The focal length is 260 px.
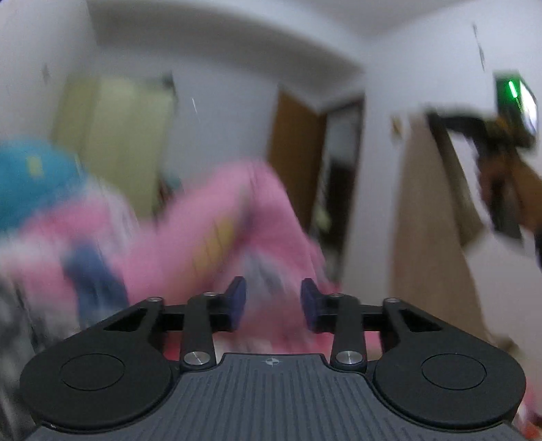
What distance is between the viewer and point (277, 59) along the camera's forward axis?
8.540ft

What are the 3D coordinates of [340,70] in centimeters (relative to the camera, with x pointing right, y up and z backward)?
(77.3, 168.6, -245.2)

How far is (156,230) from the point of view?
513 millimetres

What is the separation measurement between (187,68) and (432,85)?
7.667 ft

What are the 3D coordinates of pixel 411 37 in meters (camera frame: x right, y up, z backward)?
(1.292, 1.699, -1.652)

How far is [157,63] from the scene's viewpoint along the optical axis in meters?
2.120

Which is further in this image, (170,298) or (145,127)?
(145,127)

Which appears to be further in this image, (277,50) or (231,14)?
(277,50)

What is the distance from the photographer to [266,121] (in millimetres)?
2681

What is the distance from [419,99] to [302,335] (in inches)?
77.10

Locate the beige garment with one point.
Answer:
[430,237]

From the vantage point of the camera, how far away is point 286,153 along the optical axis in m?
2.623

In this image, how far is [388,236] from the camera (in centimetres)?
185.0

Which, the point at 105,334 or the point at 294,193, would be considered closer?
the point at 105,334

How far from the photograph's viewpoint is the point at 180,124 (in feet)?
7.711

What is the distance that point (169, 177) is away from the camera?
2.278 meters

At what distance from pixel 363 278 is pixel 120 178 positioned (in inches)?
85.77

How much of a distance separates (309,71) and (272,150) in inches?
50.37
